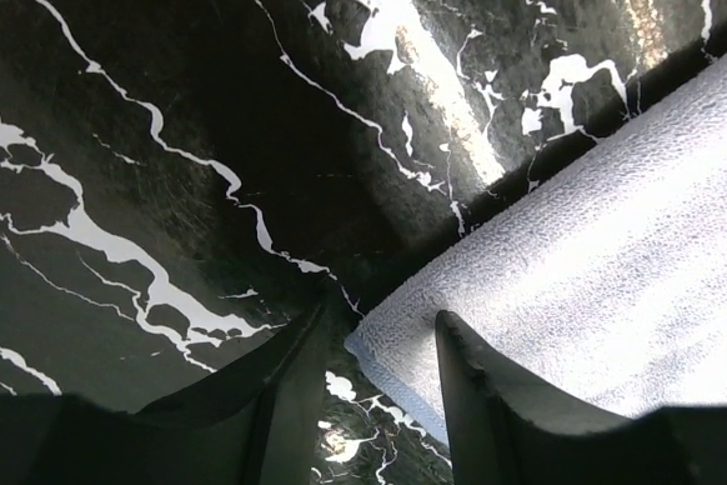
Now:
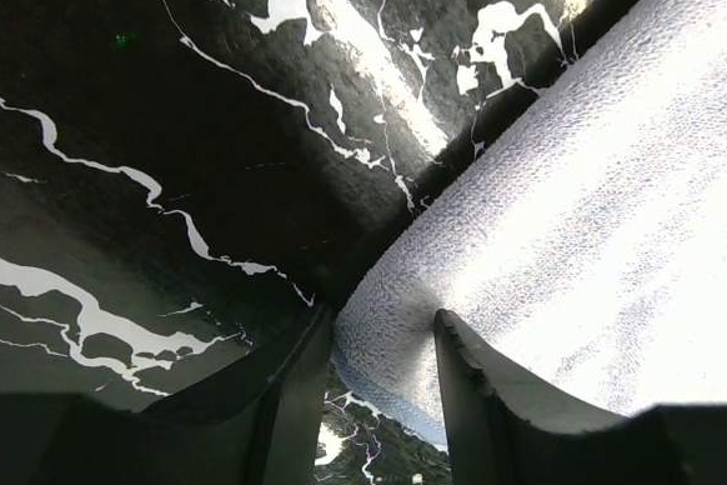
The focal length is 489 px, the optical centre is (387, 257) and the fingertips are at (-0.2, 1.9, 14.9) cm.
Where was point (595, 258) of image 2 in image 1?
[630, 303]
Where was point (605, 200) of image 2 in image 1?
[649, 250]
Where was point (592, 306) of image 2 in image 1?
[624, 352]
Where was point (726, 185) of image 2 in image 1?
out of view
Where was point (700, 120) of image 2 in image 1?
out of view
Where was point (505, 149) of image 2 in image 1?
[559, 187]
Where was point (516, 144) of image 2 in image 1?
[570, 184]
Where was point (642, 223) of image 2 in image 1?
[684, 277]
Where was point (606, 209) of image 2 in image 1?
[649, 258]
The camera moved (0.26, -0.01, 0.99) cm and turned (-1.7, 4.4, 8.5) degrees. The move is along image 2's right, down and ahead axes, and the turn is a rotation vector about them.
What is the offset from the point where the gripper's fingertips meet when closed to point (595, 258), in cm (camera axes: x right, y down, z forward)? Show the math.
Same point in image 1: (630, 303)
Lens distortion: small
With the camera's turn undone = (630, 303) rotated by (1.7, -4.4, -8.5) degrees = (588, 255)
Shift in x = 588 - 595 = -7 px, too small to triangulate
Estimated depth ≈ 16.3 cm
Right of the camera = (x - centre x) · depth / focal length = (595 - 387) · 16.3 / 489 = 6.9 cm
Down from the camera = (y - centre y) · depth / focal length = (258 - 257) · 16.3 / 489 = 0.0 cm
Offset = (right, down, depth) - fingertips = (6.9, 0.0, 16.3) - (-0.2, 1.9, 14.9) = (7.1, -1.9, 1.4) cm
Would closing now pinch that exact spot? no
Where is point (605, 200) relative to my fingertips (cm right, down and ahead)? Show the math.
Same point in image 1: (649, 250)
Lens distortion: small
With the camera's turn undone = (649, 250) rotated by (1.7, -4.4, -8.5) degrees = (598, 201)
Shift in x = 598 - 605 = -7 px, too small to triangulate
Estimated depth ≈ 15.2 cm
Right of the camera = (x - centre x) · depth / focal length = (605 - 387) · 15.2 / 489 = 6.8 cm
Down from the camera = (y - centre y) · depth / focal length = (200 - 257) · 15.2 / 489 = -1.8 cm
Offset = (right, down, depth) - fingertips = (6.8, -1.8, 15.2) - (-0.2, 1.9, 14.9) = (7.0, -3.7, 0.3) cm
Would closing now pinch that exact spot? no
